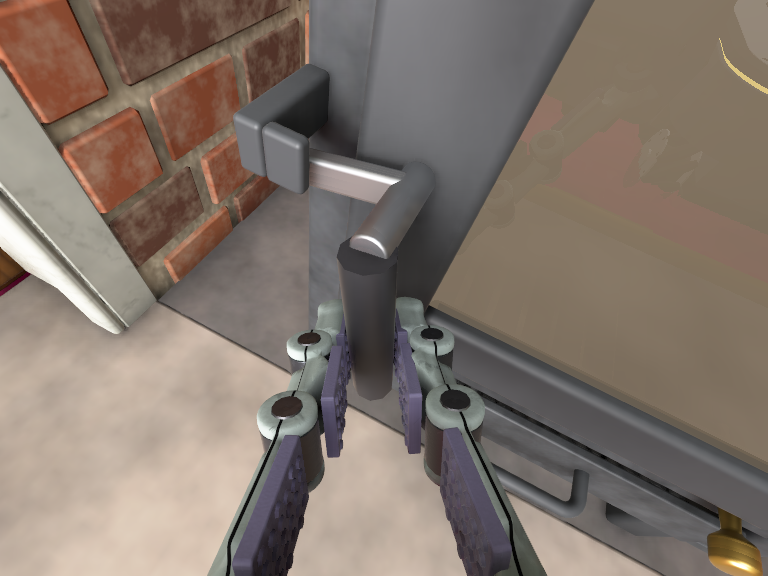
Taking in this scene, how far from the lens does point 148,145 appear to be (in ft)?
0.969

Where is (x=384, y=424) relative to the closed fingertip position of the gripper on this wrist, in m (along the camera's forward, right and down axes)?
(0.230, 0.005, 0.117)

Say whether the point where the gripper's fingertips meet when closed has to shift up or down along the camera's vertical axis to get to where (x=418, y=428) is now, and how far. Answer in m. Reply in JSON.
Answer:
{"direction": "down", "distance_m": 0.017}

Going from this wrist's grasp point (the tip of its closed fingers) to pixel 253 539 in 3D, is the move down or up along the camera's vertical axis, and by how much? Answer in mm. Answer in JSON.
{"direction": "down", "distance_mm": 22}

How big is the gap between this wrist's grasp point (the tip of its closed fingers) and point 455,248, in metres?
0.049

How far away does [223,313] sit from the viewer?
0.402 meters

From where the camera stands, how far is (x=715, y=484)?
0.577 ft

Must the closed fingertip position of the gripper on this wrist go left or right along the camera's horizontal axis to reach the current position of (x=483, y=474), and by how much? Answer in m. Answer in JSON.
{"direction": "right", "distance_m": 0.025}

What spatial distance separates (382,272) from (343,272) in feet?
0.035

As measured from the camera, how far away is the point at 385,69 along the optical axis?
0.325 feet

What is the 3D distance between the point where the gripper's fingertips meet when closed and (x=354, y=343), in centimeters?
1.9

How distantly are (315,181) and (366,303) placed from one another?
1.95 inches

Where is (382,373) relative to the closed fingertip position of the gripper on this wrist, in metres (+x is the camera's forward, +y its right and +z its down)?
(-0.004, 0.004, 0.010)

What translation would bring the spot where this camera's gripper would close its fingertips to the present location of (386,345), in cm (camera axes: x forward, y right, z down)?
(-1.6, 0.5, -0.3)

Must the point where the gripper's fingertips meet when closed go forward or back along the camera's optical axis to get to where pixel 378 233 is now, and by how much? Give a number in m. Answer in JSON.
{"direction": "back", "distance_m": 0.043}

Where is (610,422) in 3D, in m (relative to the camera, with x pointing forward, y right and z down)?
(0.176, 0.110, 0.065)

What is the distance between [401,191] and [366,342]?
48 millimetres

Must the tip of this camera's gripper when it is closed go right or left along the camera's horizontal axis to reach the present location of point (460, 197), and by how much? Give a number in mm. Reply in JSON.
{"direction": "right", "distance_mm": 30}

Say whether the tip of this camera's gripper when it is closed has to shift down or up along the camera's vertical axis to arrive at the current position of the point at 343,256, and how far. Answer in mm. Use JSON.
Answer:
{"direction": "up", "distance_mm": 30}

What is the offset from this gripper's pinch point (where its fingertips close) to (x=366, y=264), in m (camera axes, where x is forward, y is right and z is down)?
(-0.042, 0.000, -0.028)
